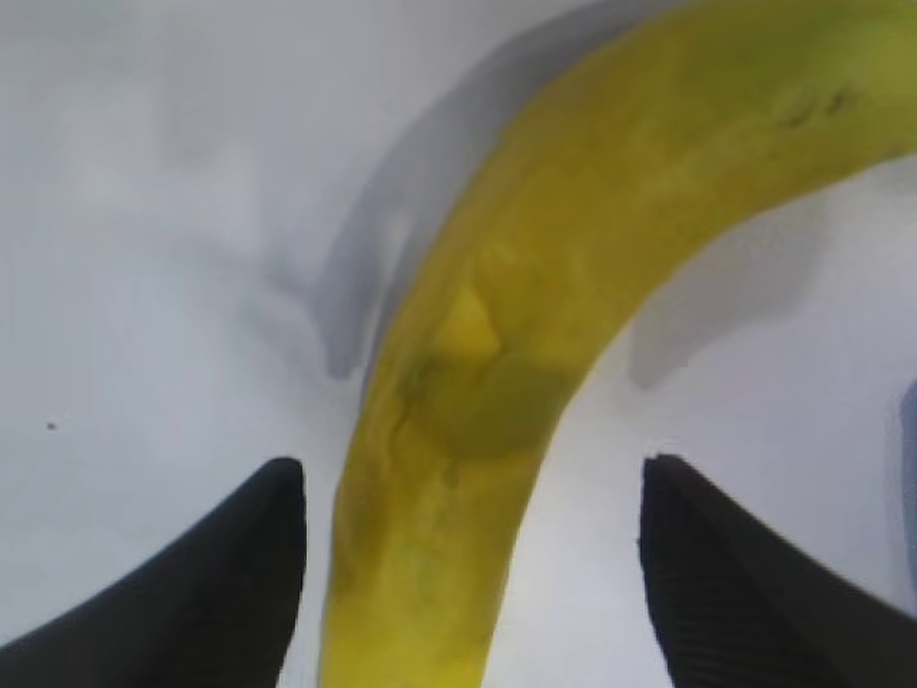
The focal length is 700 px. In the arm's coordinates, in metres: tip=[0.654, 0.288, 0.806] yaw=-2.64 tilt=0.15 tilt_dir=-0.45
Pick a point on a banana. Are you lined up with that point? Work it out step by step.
Banana: at (487, 373)
Spot straight below the gripper: (472, 506)
Gap right in the image ≈ 0.002 m
Gap up in the image ≈ 0.026 m
Image right, in the arm's axes = (cos(yaw), sin(yaw)) = (cos(-2.64), sin(-2.64)) = (-0.877, -0.481)
Image up, in the arm's axes = (-sin(yaw), cos(yaw)) = (0.481, -0.877)
Move = gap right × image right + gap up × image up = 0.002 × (-0.877, -0.481) + 0.026 × (0.481, -0.877) = (0.011, -0.024) m
New position = tip + move = (0.654, 0.288) + (0.011, -0.024) = (0.665, 0.264) m
Length of the move = √(0.011² + (-0.024)²) = 0.026 m
Lined up (within 0.02 m)? 0.026 ≥ 0.02, so no
